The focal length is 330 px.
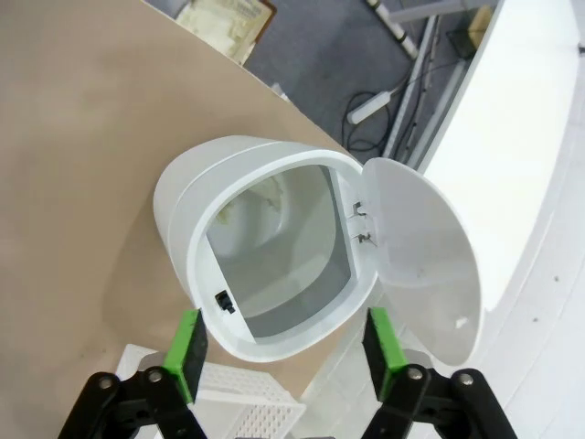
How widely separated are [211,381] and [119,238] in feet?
0.551

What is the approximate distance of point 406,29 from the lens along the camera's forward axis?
1.421 m

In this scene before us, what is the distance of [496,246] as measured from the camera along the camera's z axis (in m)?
0.665

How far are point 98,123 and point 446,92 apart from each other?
1.970 m

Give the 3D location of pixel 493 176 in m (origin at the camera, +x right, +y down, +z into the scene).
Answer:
(0.397, -0.103, 0.567)

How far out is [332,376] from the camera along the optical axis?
5.077 ft

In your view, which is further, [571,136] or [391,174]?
[571,136]

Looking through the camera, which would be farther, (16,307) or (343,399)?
(343,399)

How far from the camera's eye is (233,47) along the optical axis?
0.963 metres

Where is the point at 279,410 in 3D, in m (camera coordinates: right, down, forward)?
(-0.016, 0.219, 0.360)

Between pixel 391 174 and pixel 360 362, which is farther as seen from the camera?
pixel 360 362

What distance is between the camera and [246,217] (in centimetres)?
30.9

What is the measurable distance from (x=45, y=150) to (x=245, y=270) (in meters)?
0.214

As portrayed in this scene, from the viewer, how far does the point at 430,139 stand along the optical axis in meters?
1.727

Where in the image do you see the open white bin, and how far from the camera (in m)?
(179, 220), 0.175 m

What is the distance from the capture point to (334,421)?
1439mm

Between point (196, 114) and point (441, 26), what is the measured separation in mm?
1952

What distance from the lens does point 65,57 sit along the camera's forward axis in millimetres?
189
